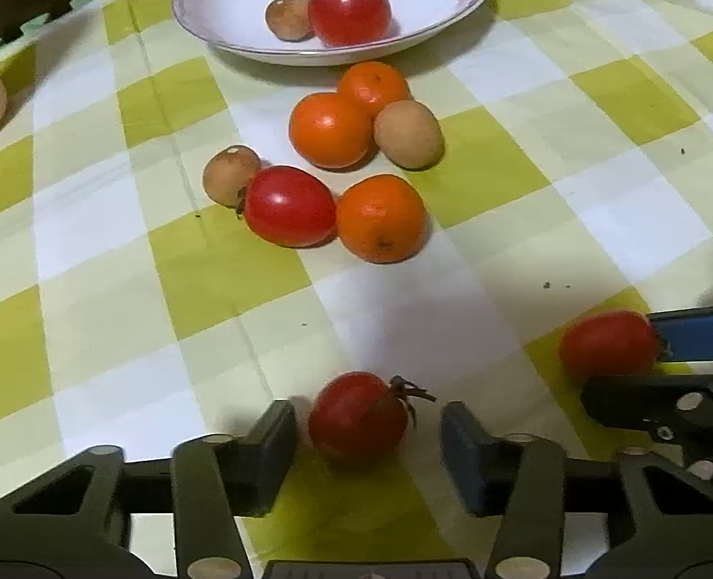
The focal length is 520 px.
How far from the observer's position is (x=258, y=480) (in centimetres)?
10.1

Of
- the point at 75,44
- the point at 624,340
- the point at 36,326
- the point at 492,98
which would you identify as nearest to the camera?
the point at 624,340

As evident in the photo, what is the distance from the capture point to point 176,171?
22.6 cm

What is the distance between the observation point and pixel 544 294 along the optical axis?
18.6 centimetres

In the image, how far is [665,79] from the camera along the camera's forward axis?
24.1cm

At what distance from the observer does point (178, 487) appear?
0.271 ft

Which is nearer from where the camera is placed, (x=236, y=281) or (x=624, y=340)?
(x=624, y=340)

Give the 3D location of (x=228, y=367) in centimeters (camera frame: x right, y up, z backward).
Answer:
(-4.5, -2.7, -17.8)

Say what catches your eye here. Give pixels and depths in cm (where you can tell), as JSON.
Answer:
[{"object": "small brown fruit", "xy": [287, 17], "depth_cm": 23.8}, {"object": "red tomato", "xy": [350, 9], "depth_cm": 22.0}, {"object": "dark stem", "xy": [400, 387]}]

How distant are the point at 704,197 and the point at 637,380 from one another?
0.126 metres

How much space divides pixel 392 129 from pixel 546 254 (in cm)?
7.8

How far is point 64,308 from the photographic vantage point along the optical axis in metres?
0.192

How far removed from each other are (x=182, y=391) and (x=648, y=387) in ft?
0.492

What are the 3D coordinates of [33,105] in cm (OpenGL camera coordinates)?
(-19.9, 11.4, -26.4)

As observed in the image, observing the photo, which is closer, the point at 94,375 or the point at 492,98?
the point at 94,375

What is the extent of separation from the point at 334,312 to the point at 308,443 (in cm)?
4.9

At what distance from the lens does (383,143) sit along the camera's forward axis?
0.207m

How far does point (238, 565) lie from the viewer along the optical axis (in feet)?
0.204
